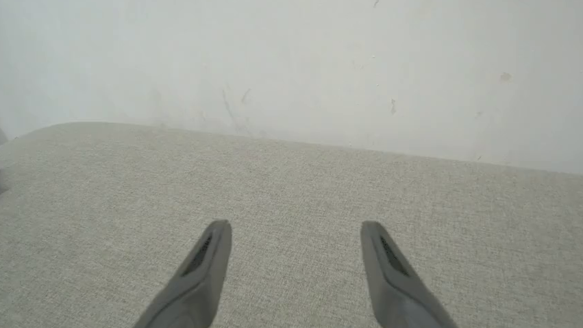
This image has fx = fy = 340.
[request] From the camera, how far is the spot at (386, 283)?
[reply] 0.081 m
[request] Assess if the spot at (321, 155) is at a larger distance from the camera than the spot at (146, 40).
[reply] no
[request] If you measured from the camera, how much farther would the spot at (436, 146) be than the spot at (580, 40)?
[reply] 0.122 m
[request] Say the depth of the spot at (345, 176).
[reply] 0.299 m
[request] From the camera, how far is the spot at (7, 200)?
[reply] 0.308 m
